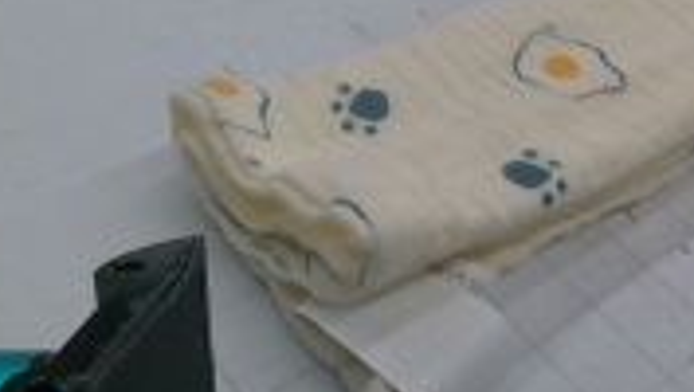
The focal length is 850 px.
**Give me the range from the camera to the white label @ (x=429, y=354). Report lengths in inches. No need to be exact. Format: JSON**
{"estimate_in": 7}

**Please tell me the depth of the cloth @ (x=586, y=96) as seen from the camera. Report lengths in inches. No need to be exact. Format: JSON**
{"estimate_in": 8}

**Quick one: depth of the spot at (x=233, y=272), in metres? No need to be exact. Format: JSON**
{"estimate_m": 0.20}

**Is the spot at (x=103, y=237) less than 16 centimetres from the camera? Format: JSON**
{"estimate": false}

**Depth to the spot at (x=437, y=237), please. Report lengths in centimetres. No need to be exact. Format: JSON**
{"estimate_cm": 17}

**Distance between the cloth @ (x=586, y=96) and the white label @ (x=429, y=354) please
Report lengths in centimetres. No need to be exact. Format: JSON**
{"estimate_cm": 8}

